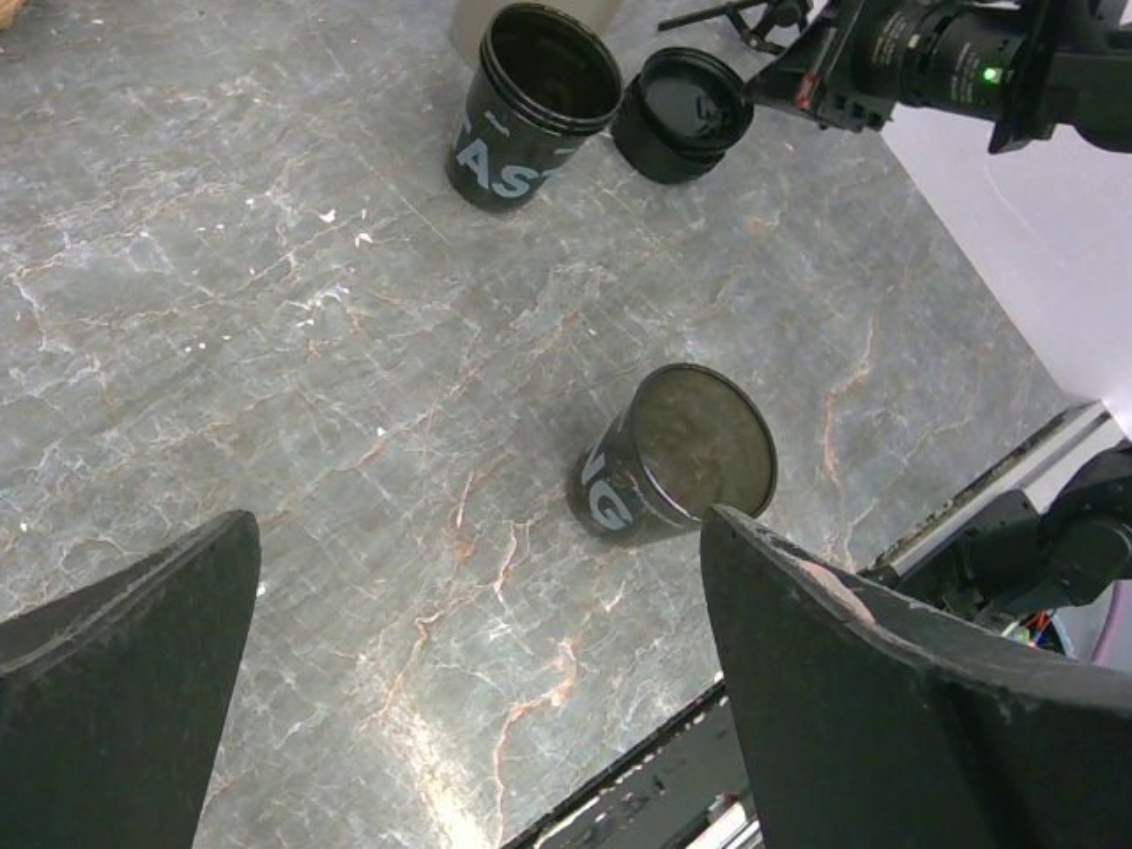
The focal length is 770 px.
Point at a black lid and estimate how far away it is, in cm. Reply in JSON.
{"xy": [685, 115], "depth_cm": 57.5}
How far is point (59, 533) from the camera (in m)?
0.34
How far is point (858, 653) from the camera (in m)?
0.09
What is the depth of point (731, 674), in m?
0.13
